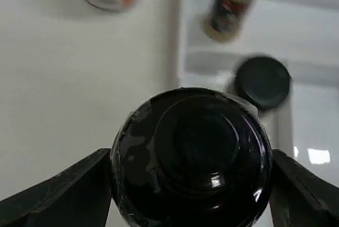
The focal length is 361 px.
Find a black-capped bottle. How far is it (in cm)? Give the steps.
Position in the image: (191, 169)
Opposite edges: (112, 171), (271, 171)
Apparent span = 271 - 112 = 159 px
Actual span ≈ 5.2 cm
Distance from the camera = focal length · actual span / apparent span = 361 · 5.2 / 159 = 11.8 cm
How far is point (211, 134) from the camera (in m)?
0.11
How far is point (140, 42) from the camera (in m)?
0.35
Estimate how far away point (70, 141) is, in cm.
31.0
